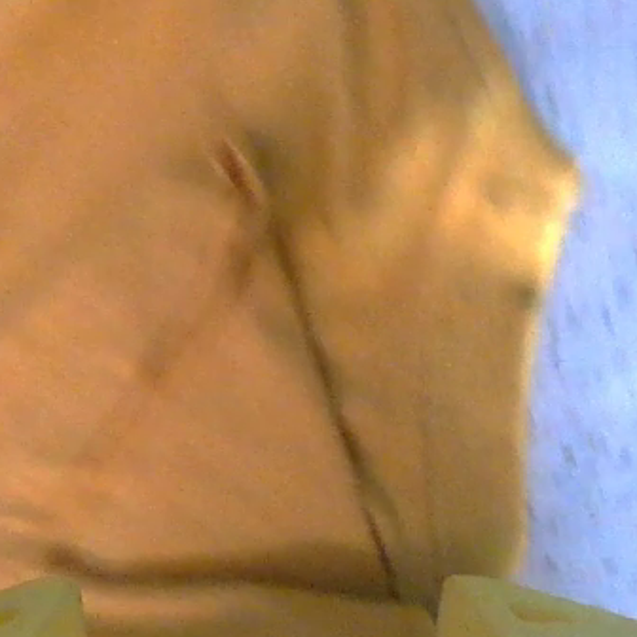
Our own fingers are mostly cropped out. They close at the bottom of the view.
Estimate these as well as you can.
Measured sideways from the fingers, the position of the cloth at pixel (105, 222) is 3.6 cm left.
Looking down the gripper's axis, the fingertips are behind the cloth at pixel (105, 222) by 10.1 cm.
